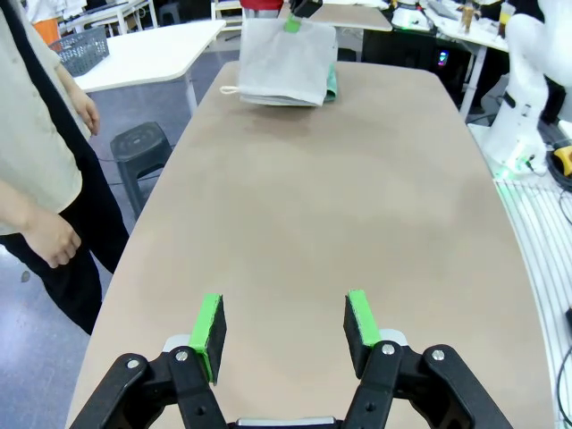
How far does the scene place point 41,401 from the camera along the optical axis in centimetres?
99.4

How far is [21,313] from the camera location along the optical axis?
126.5 centimetres

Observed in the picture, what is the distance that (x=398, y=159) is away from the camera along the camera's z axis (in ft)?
1.78

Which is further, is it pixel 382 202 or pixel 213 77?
pixel 213 77

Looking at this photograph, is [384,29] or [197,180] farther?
[384,29]

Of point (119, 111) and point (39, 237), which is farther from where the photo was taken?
point (119, 111)

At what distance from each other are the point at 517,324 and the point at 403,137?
1.303 ft

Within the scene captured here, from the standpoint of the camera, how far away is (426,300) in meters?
0.37

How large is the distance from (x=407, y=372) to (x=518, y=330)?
1.217 ft

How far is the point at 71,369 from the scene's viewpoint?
1117 mm

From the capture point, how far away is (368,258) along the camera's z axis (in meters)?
0.41

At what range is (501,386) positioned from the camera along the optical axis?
0.29 meters

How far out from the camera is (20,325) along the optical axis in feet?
4.00

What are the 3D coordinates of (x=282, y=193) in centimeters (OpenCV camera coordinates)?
(-0.2, -4.2, 49.5)

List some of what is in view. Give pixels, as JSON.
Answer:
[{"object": "pale grey mesh basket", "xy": [86, 51]}]

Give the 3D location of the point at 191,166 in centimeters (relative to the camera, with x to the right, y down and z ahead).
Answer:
(-16.2, -9.5, 54.7)

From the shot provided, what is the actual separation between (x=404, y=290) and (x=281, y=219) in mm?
197

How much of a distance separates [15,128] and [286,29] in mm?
529
